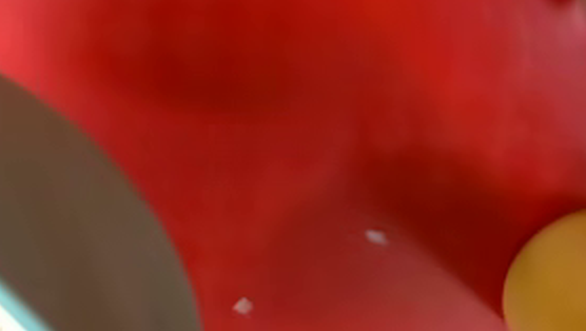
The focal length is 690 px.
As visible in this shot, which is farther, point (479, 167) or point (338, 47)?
point (479, 167)

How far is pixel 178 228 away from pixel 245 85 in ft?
0.17

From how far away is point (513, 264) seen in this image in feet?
0.78

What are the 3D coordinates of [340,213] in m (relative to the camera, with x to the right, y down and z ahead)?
(0.014, 0.016, 0.223)

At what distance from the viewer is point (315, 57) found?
7.99 inches

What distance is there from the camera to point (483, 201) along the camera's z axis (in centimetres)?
22.8

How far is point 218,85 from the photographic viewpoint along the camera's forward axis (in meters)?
0.20

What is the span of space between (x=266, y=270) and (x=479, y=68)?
9.1 cm

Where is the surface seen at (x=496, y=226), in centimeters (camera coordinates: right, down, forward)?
(6.5, 2.0, 23.2)

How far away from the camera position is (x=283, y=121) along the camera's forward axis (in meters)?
0.21

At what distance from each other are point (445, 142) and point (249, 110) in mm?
62

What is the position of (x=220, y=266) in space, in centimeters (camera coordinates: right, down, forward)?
(-2.4, 3.3, 22.4)

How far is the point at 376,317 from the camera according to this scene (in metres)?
0.24

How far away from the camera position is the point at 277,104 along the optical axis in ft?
0.68

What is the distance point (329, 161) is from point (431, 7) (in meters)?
0.05

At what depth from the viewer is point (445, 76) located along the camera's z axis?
0.691 feet

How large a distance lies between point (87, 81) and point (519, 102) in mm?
130

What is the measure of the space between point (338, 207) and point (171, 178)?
0.05 metres

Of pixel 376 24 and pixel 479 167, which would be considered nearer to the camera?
pixel 376 24

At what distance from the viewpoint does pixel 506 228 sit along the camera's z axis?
23.3 cm
